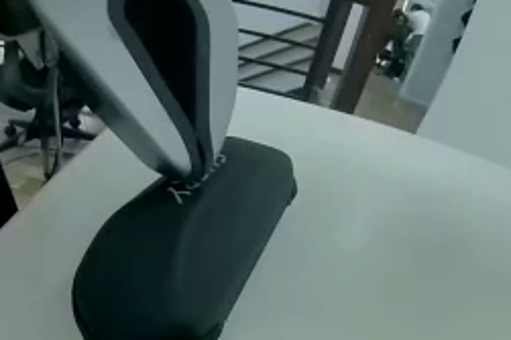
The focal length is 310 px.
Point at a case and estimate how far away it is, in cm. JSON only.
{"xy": [178, 255], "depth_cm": 13.0}
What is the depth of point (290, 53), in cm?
208.3
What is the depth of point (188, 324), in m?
0.119
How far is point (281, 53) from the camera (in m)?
2.113
